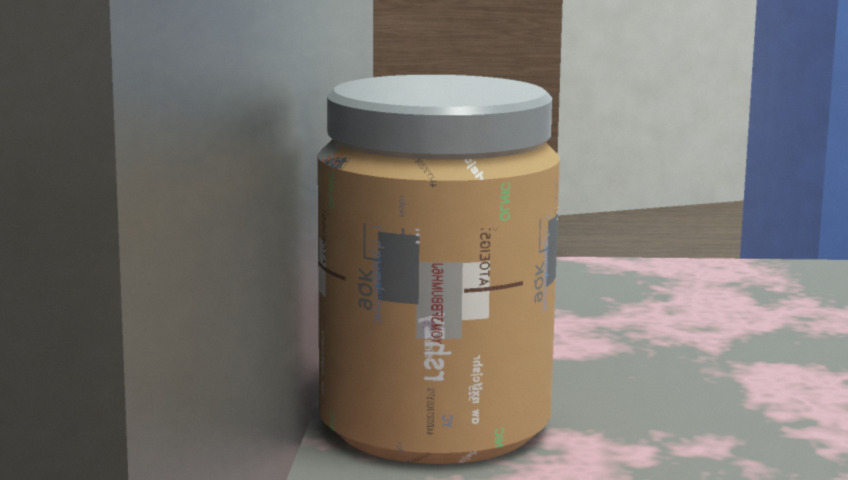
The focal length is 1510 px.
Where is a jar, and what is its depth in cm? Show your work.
Location: (437, 266)
Endpoints: (439, 75), (439, 463)
Span in pixels = 463 - 75 = 388 px
Actual span ≈ 12.0 cm
Distance from the camera = focal length * actual span / span in pixels = 1510 * 12.0 / 388 = 46.7 cm
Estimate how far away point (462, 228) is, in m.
0.427
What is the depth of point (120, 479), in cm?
26.1
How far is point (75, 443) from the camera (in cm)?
26.0
